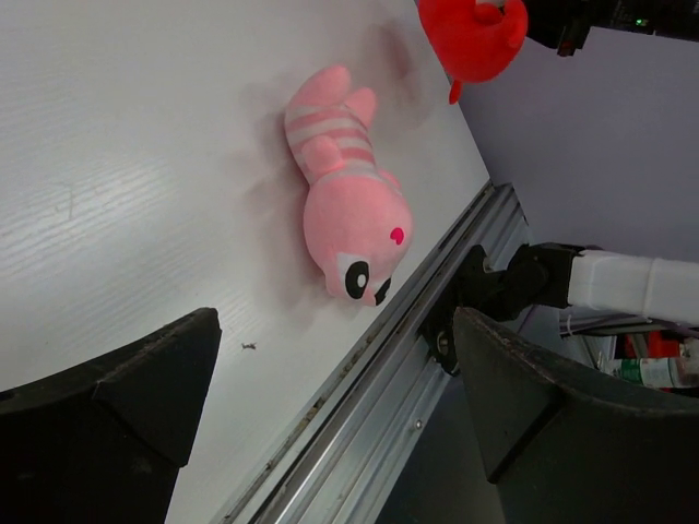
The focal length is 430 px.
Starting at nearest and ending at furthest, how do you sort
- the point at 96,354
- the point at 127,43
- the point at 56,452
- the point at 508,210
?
the point at 56,452
the point at 96,354
the point at 127,43
the point at 508,210

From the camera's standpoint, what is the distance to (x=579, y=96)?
2.032ft

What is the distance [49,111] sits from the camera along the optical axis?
0.821ft

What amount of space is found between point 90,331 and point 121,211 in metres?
0.077

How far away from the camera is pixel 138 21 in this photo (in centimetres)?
30.1

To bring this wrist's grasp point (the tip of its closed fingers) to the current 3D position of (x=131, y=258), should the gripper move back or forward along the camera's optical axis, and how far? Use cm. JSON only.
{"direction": "forward", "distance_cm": 12.0}

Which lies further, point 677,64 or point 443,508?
point 677,64

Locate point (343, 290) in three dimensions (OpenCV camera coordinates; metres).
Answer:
(-0.007, 0.017, 0.323)

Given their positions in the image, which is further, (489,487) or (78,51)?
(489,487)

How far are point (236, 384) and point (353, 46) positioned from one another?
39.4 cm

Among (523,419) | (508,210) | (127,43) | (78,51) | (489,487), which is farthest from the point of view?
(508,210)

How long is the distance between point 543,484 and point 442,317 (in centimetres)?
43.0

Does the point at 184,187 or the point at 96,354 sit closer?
the point at 96,354

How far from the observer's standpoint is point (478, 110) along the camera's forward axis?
0.702m

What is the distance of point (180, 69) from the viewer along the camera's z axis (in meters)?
0.319

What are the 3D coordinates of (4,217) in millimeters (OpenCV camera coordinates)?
(-185, -27, 225)

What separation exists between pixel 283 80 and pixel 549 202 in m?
0.522

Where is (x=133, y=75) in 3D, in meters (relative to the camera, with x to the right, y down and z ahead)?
(-0.151, -0.133, 0.292)

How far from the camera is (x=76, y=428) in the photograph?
73mm

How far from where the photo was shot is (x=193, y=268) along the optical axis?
0.978 ft

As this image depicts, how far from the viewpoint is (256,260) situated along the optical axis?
1.109 ft

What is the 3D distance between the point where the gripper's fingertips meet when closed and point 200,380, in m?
0.049

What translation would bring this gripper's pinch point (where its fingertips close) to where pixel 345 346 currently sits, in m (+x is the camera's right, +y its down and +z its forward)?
(0.000, 0.056, 0.243)

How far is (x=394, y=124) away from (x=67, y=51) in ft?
1.141

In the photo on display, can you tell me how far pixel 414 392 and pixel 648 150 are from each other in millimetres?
497

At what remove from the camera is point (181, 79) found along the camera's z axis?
1.045 ft

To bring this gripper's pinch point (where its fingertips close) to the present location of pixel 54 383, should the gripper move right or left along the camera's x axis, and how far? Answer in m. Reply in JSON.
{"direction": "left", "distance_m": 0.053}
